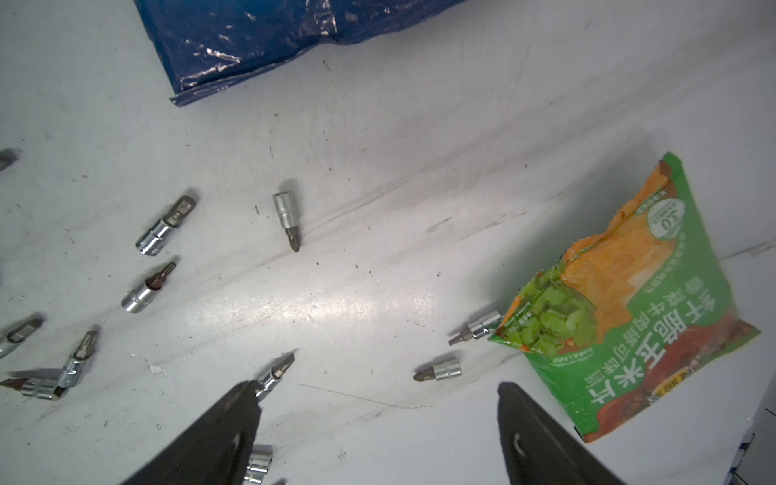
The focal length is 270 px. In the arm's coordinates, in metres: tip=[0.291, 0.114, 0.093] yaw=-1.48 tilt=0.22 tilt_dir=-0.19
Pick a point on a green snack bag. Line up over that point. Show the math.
Green snack bag: at (629, 315)
Spot straight below the gripper: (373, 293)
Gap right in the image ~ 0.148 m
Gap up in the image ~ -0.003 m
Image right, in the arm's axes = (cos(yaw), sin(yaw)) = (cos(-1.48), sin(-1.48)) = (0.091, -0.996)
Image up, in the arm's axes = (-sin(yaw), cos(yaw)) = (0.996, 0.091)
Move = gap right * image right + gap up * image up = 0.148 * (0.091, -0.996) + (-0.003) * (0.996, 0.091) = (0.010, -0.148) m
New position = tip + move = (0.291, 0.114) + (0.010, -0.148) = (0.301, -0.034) m
Distance to move = sqrt(0.010**2 + (-0.148)**2) = 0.148 m
Lined up before moving (within 0.02 m)? 0.148 >= 0.02, so no
